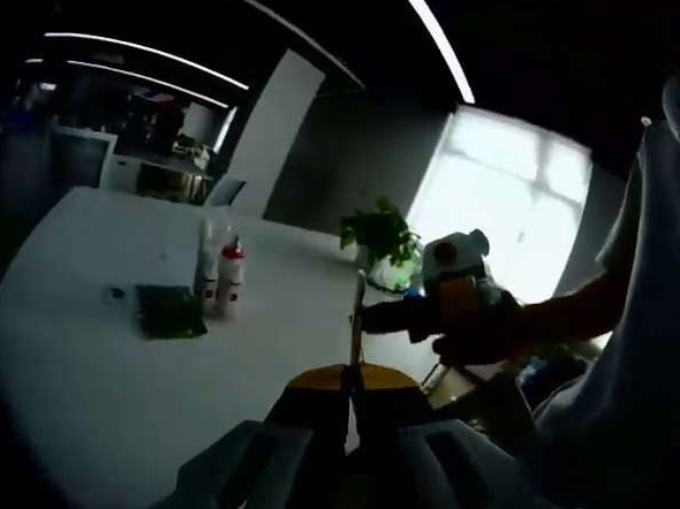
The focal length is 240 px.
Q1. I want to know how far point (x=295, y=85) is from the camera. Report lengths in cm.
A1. Estimated at 249.7 cm.

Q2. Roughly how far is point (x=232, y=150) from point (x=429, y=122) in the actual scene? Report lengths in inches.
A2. 92.6 in

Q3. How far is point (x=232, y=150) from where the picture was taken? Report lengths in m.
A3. I'd say 2.490 m.

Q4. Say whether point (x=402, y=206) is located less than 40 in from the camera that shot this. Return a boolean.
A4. false

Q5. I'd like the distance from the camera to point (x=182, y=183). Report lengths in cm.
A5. The camera is 370.3 cm from point (x=182, y=183).

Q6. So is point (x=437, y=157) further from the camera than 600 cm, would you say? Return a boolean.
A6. false

